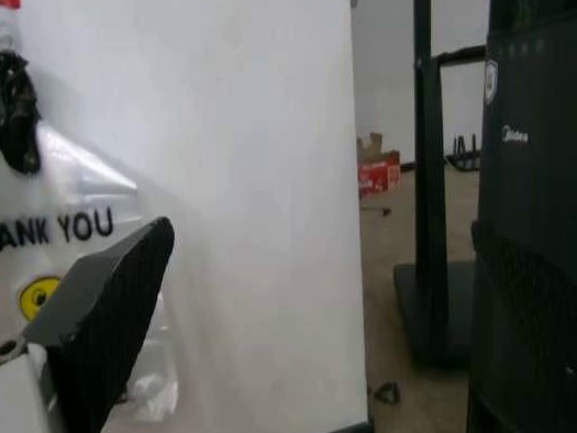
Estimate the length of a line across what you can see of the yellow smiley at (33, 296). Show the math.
Actual size ≈ 6.1 cm
Edges: (22, 312), (48, 277)
Apparent size = √((48 - 22)² + (312 - 277)²) = 44 px
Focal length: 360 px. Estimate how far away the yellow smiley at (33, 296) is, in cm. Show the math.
Depth = focal length × actual size / apparent size = 360 × 6.1 / 44 = 49.9 cm
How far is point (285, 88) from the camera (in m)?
0.578
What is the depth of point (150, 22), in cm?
52.1
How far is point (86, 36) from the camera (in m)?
0.507
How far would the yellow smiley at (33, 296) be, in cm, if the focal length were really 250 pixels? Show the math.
Depth = focal length × actual size / apparent size = 250 × 6.1 / 44 = 34.7 cm
